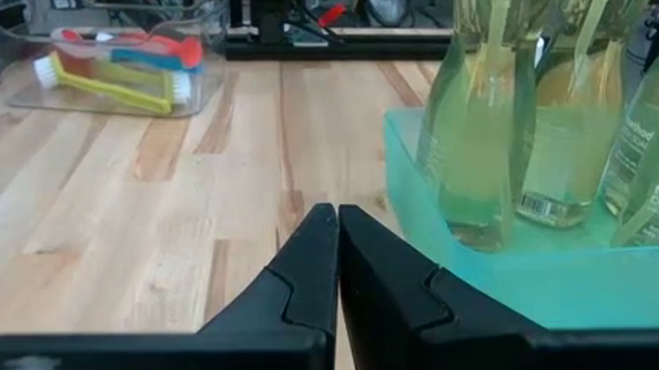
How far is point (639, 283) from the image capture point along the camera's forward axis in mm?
264

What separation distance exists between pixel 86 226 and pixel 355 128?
0.924ft

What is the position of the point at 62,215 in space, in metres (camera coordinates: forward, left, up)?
(0.369, 0.202, -0.023)

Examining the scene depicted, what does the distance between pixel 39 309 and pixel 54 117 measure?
0.294m

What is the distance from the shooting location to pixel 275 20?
0.693 metres

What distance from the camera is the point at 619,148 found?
1.157 feet

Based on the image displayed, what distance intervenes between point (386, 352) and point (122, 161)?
42.1 centimetres

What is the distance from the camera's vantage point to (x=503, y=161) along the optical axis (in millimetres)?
314

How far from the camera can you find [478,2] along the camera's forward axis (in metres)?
0.280

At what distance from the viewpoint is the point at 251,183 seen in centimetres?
42.6

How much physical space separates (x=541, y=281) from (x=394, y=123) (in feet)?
0.603

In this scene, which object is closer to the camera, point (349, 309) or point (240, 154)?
point (349, 309)

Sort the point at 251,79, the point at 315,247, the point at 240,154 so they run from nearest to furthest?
1. the point at 315,247
2. the point at 240,154
3. the point at 251,79

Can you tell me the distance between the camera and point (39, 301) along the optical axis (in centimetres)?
29.7

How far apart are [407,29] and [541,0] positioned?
59.9 cm

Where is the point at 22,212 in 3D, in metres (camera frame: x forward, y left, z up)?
(0.370, 0.235, -0.021)

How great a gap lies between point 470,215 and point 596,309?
89 mm

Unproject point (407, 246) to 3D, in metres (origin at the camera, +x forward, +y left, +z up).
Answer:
(0.085, -0.013, -0.010)

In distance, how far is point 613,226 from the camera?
37.0 cm

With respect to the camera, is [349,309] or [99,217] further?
[99,217]

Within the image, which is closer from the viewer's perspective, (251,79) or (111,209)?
(111,209)

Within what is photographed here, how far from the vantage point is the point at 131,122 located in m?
0.514

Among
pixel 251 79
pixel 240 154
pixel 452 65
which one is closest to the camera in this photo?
pixel 452 65
